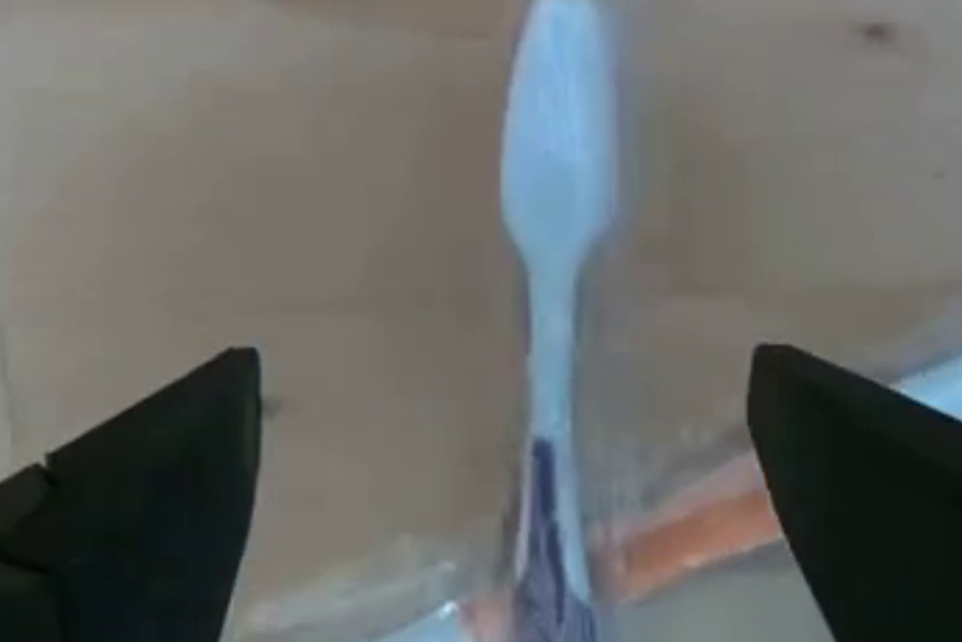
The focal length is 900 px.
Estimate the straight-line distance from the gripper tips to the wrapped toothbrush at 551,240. Distance from the fingertips to the wrapped toothbrush at 551,240: 0.021 m.
